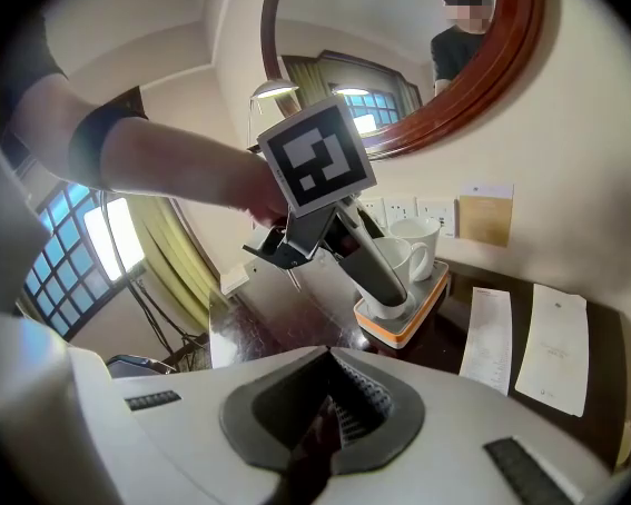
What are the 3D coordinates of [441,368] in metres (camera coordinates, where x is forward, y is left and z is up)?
(0.159, -0.166, -0.155)

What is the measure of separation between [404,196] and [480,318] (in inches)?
11.95

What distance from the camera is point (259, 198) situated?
0.150 m

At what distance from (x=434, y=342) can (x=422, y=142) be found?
34.4 cm

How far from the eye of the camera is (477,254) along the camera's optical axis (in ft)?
0.856

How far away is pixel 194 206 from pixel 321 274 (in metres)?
1.115

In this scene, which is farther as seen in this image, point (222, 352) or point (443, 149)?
point (222, 352)

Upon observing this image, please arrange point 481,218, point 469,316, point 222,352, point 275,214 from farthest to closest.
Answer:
point 222,352 > point 481,218 > point 469,316 > point 275,214

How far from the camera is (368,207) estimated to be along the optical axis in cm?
46.9

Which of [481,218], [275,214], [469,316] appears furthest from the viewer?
[481,218]

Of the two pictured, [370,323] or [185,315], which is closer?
[370,323]

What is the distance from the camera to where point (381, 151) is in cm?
32.7

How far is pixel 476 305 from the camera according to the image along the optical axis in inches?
7.96

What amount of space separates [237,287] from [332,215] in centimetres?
58.7

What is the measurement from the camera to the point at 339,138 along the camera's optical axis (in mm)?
91

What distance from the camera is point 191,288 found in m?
1.189

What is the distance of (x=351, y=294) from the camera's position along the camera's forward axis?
361 millimetres

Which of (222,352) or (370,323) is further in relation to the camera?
(222,352)

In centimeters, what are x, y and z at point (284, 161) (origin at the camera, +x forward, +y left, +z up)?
(10.2, 2.1, 5.9)

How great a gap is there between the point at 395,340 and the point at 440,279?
13.5cm

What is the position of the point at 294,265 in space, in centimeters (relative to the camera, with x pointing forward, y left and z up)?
(18.1, 2.3, -1.4)

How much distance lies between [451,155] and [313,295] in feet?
1.394

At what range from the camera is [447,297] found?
0.808ft
